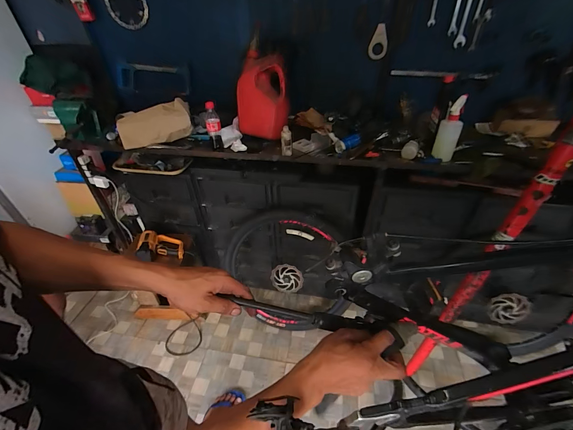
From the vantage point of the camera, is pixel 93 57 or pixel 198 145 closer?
pixel 198 145

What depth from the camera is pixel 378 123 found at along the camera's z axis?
122.2 cm

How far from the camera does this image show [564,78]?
1.050 metres

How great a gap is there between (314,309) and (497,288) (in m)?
0.861

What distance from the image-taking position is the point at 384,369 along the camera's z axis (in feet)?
1.291

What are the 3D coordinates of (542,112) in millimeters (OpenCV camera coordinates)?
(1016, -407, 1109)

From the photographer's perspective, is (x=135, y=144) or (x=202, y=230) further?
(x=202, y=230)

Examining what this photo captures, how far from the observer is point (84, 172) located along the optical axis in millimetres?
1310

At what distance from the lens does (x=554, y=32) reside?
1012 millimetres

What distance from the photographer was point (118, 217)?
5.122 ft

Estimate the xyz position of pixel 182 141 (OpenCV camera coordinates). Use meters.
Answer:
(-0.437, -0.309, 1.179)

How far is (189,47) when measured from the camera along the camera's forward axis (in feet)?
4.139

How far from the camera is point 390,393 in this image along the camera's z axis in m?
1.155

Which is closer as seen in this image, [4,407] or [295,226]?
[4,407]

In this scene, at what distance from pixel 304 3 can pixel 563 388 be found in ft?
3.978

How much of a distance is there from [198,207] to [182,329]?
2.189 feet

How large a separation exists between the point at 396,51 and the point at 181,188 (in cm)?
106.9

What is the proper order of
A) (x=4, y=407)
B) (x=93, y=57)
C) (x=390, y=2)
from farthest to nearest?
(x=93, y=57) → (x=390, y=2) → (x=4, y=407)

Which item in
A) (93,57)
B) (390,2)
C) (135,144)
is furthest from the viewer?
(93,57)

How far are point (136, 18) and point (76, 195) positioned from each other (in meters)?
0.966

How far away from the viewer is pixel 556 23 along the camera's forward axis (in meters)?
0.994

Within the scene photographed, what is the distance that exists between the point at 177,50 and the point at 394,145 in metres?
1.050

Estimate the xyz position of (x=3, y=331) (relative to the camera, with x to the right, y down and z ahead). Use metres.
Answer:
(-0.206, 0.085, 0.204)
